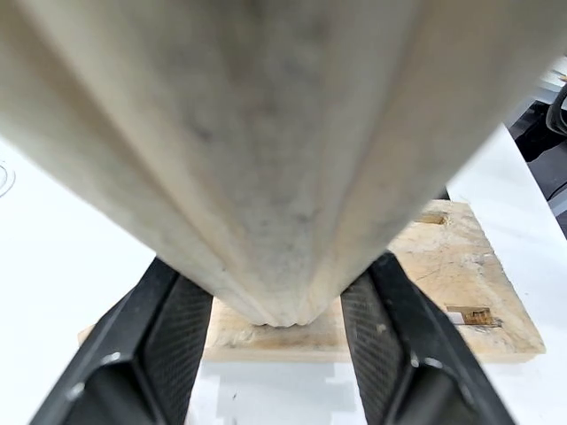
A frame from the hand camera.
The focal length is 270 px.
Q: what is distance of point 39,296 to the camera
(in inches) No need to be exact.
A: 6 inches.
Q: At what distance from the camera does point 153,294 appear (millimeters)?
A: 61 millimeters.
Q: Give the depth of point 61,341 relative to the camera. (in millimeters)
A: 149 millimeters.
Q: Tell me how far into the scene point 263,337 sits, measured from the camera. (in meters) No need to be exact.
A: 0.14 meters.
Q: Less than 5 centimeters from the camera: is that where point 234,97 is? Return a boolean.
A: True
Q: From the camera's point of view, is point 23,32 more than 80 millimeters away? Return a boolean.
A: False
